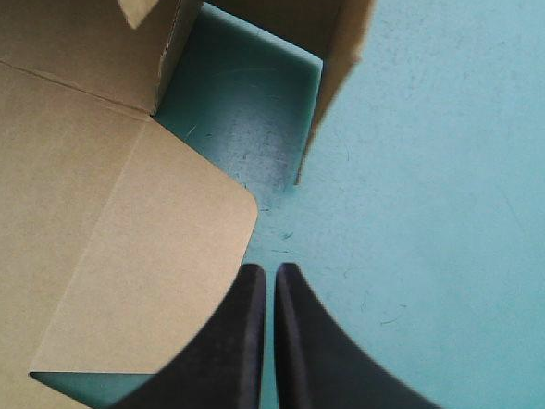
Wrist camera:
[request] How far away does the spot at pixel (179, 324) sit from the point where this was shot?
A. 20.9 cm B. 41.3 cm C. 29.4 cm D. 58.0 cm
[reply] C.
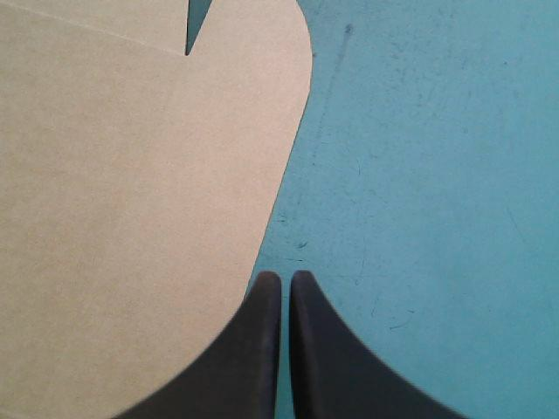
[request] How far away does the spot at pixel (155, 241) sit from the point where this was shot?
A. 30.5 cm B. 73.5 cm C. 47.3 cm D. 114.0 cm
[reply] A.
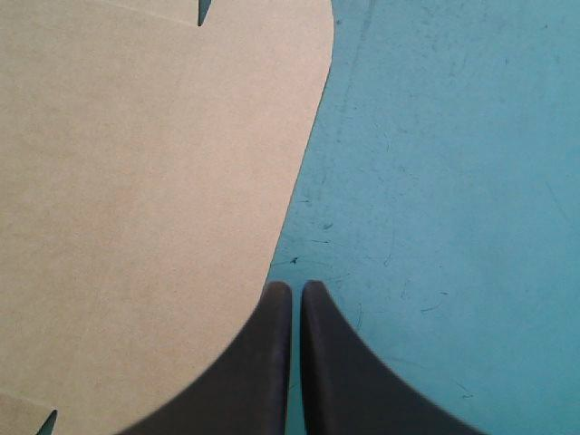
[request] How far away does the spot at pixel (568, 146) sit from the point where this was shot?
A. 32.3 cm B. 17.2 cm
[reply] A.
